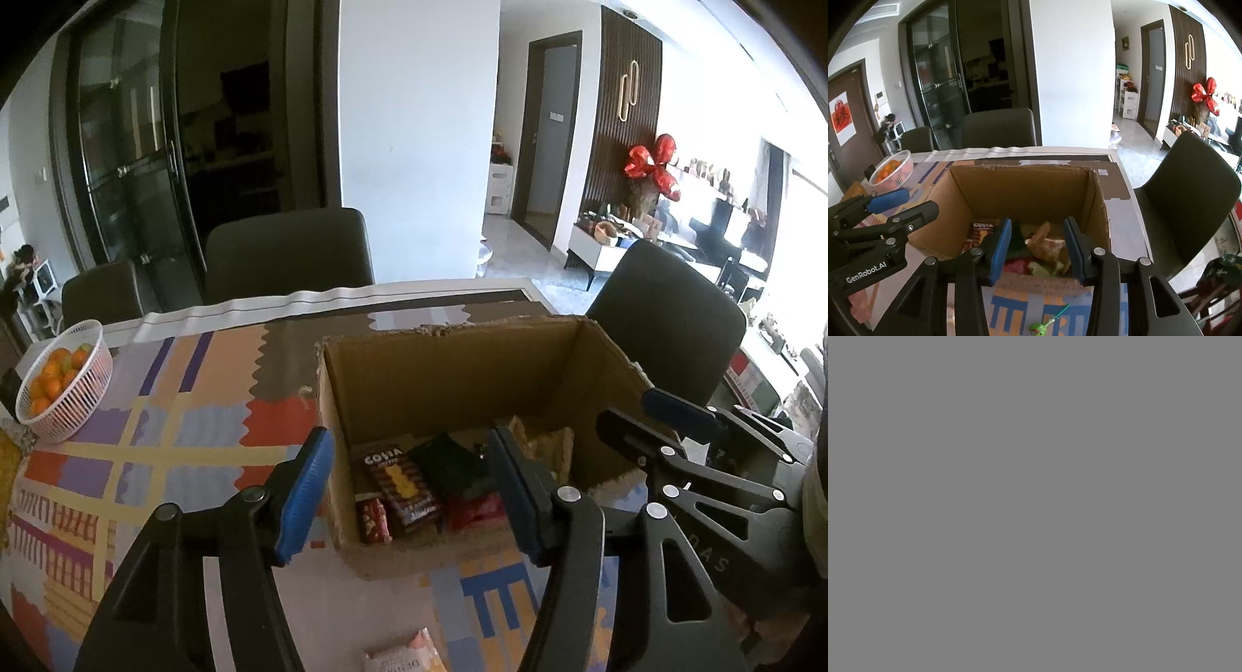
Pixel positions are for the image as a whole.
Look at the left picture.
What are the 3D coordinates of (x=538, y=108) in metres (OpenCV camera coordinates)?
(1.306, -2.494, 2.352)

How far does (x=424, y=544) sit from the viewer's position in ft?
0.41

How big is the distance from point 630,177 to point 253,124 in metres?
3.40

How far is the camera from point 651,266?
1.856 feet

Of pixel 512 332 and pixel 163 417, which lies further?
pixel 163 417

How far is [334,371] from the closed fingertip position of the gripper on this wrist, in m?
0.12

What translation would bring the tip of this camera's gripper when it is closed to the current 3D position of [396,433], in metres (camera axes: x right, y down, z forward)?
(-0.014, 0.047, 0.181)

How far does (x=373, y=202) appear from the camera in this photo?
3.810 feet

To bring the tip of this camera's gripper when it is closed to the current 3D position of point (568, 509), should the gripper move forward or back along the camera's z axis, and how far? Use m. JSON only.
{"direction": "back", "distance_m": 0.062}

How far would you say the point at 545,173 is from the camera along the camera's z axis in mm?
2705

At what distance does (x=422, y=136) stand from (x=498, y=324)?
3.606 ft

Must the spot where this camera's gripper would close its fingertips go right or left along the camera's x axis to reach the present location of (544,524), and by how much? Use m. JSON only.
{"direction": "right", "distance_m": 0.035}

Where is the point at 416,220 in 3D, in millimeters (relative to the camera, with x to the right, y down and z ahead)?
(27, -544, 1245)

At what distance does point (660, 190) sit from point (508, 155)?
1.81 m

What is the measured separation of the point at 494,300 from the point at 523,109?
316.2cm

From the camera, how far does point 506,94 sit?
2.58 m

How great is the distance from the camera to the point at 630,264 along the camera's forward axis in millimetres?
611

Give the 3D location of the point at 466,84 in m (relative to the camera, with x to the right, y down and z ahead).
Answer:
(0.213, -1.002, 0.866)

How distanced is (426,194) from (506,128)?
265.4 cm

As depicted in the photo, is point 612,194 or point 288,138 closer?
point 288,138

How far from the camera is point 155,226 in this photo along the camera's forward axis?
110.0 cm

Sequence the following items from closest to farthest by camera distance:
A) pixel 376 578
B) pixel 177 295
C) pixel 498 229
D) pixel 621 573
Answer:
pixel 621 573 < pixel 376 578 < pixel 177 295 < pixel 498 229

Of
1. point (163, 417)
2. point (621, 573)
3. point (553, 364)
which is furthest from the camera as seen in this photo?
point (163, 417)

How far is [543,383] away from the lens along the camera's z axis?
0.30m

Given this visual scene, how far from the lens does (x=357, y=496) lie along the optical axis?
26.5cm

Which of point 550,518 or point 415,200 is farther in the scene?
point 415,200

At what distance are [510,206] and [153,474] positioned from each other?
3.68m
